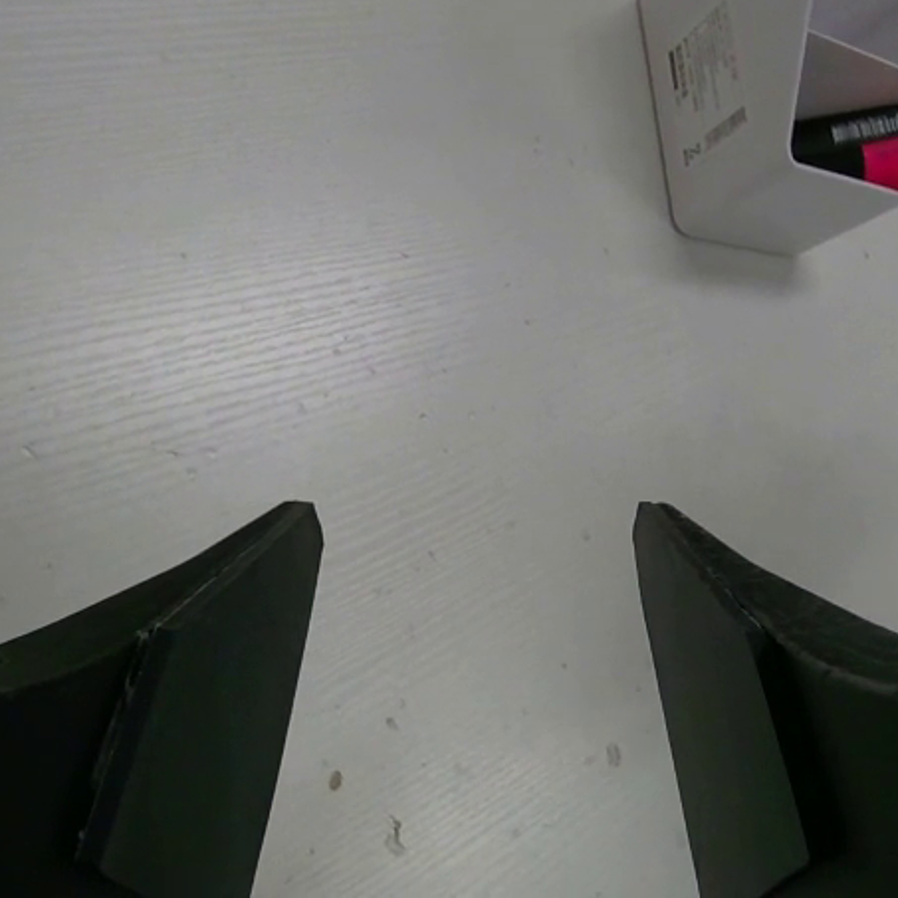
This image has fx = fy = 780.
* **the white box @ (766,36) depth along approach from fingertips:** 250 millimeters
* **left or right from the jaws to the white box:** right
